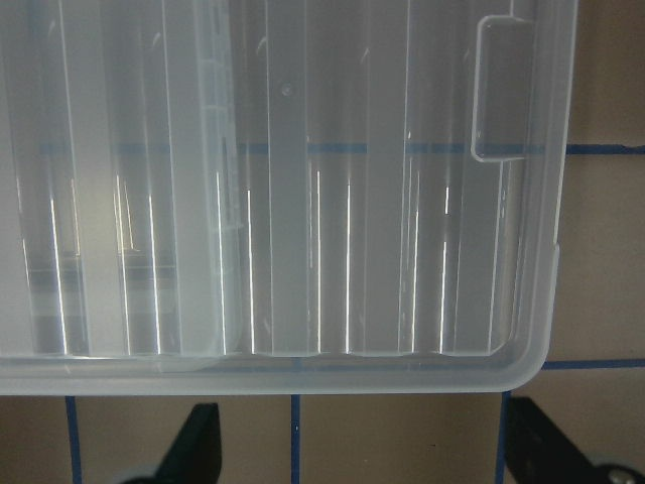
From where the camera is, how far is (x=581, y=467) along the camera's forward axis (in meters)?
0.109

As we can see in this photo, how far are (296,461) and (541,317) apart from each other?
1.143 feet

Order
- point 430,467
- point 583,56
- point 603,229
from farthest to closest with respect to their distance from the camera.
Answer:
1. point 430,467
2. point 603,229
3. point 583,56

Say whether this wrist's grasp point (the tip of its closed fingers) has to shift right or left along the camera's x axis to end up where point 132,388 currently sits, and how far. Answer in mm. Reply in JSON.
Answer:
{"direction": "left", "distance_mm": 139}

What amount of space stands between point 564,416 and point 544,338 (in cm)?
29.8

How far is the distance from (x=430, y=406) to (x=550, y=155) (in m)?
0.342

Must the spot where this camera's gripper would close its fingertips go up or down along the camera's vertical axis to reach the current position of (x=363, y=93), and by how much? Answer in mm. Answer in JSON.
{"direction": "up", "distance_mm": 182}

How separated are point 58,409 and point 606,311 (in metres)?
0.611

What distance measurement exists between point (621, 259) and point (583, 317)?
0.074 m

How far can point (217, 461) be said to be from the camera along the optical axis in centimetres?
14.2

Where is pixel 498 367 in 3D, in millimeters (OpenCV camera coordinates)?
(117, 85, 316)

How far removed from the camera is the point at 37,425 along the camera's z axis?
0.511 metres

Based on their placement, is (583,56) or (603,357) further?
(603,357)

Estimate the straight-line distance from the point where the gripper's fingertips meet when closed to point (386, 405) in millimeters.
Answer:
394

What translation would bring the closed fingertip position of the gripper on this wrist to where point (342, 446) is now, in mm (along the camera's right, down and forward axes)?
(8, 175, 373)

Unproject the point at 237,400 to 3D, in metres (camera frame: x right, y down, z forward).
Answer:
(-0.096, 0.175, 0.518)

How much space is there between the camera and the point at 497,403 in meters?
0.534

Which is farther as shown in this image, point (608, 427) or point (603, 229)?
point (608, 427)

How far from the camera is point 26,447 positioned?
514mm

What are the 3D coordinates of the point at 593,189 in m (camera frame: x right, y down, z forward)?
(0.283, -0.056, 0.493)

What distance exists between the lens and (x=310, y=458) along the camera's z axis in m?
0.534

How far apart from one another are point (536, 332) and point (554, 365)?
261 mm

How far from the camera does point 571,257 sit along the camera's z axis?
0.505 metres

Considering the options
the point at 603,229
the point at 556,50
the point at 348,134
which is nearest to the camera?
the point at 556,50

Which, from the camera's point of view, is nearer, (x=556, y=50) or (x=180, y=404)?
(x=556, y=50)

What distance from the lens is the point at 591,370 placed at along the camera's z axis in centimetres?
53.1

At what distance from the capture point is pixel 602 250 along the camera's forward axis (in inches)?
19.90
